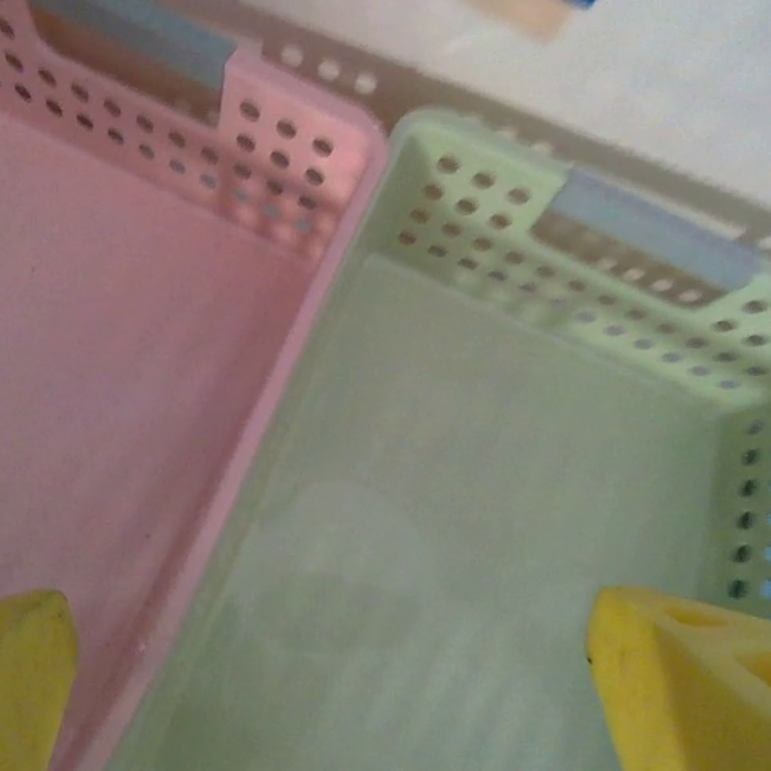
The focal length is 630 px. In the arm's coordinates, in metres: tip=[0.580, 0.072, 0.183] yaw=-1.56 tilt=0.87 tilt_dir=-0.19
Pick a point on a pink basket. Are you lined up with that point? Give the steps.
Pink basket: at (272, 153)
Going straight down, the gripper lands at: (235, 635)
Error right in the picture ≈ 0.000 m
Error up in the picture ≈ 0.169 m
Picture right, in the arm's axes = (cos(yaw), sin(yaw)) = (cos(-1.56), sin(-1.56)) = (0.011, -1.000)
Picture up, in the arm's axes = (-sin(yaw), cos(yaw)) = (1.000, 0.011)
Move = error right × picture right + error up × picture up = 0.000 × (0.011, -1.000) + 0.169 × (1.000, 0.011) = (0.169, 0.002) m
Target = tip + move = (0.580, 0.072) + (0.169, 0.002) = (0.749, 0.074) m
Length of the move = √(0.169² + 0.002²) = 0.169 m
Lined up (within 0.02 m)? 0.169 ≥ 0.02, so no
